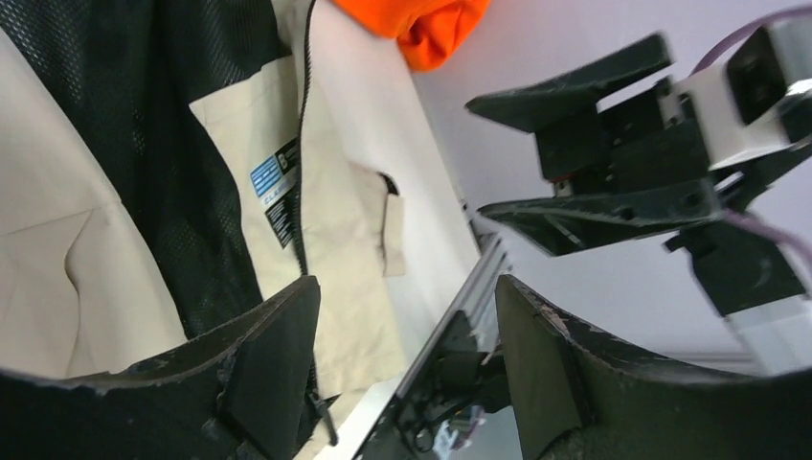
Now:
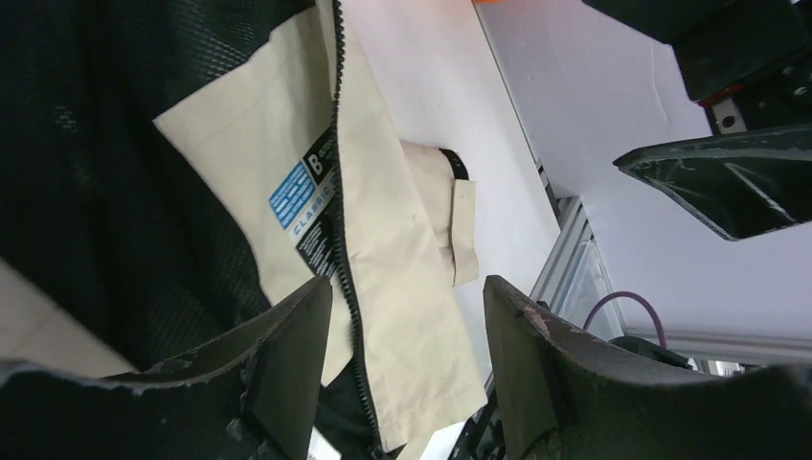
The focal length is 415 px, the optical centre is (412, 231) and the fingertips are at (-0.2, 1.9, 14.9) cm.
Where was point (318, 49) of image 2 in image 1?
[291, 83]
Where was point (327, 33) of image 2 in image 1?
[299, 71]
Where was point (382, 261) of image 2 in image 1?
[327, 236]
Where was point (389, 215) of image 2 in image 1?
[334, 204]
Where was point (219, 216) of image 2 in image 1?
[220, 168]
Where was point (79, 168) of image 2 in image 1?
[136, 135]
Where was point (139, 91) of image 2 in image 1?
[181, 86]
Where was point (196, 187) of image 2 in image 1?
[208, 147]
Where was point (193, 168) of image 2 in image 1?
[209, 135]
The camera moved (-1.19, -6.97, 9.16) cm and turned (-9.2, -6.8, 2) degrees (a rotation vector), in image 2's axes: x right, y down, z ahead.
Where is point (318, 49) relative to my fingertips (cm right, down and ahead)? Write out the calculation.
In image 1: (291, 83)
Lens distortion: small
Without the rotation = (291, 83) rotated by (9.2, 6.8, -2) degrees = (330, 12)
Shift in y = 12 - 49 = -37 px
Pixels from centre = 12 - 231 = -219 px
Depth = (focal length * move down - pixels from centre * move ahead) / shift = (415 * (-6.97) - (-219) * 9.16) / (-37) = (-2892.55 - (-2006.04)) / (-37) = -886.51 / (-37) = 24.0 cm
Right of the camera = (x - centre x) * depth / focal length = (318 - 412) * 24.0 / 415 = -5.4 cm
Down from the camera = (y - centre y) * depth / focal length = (49 - 231) * 24.0 / 415 = -10.5 cm
Offset = (right, down, depth) - fingertips = (-5.4, -10.5, 24.0) - (-0.2, 1.9, 14.9) = (-5.2, -12.4, 9.1) cm
Between the fingers? no
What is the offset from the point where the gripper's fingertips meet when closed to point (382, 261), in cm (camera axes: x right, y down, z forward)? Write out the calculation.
In image 1: (327, 236)
Lens distortion: small
Without the rotation = (327, 236) rotated by (9.2, 6.8, -2) degrees = (376, 171)
Shift in y = 171 - 261 = -90 px
Pixels from centre = 171 - 231 = -60 px
Depth = (focal length * move down - pixels from centre * move ahead) / shift = (415 * (-6.97) - (-60) * 9.16) / (-90) = (-2892.55 - (-549.6)) / (-90) = -2342.95 / (-90) = 26.0 cm
Right of the camera = (x - centre x) * depth / focal length = (382 - 412) * 26.0 / 415 = -1.9 cm
Down from the camera = (y - centre y) * depth / focal length = (261 - 231) * 26.0 / 415 = 1.9 cm
Offset = (right, down, depth) - fingertips = (-1.9, 1.9, 26.0) - (-0.2, 1.9, 14.9) = (-1.7, 0.0, 11.1) cm
Between the fingers? no
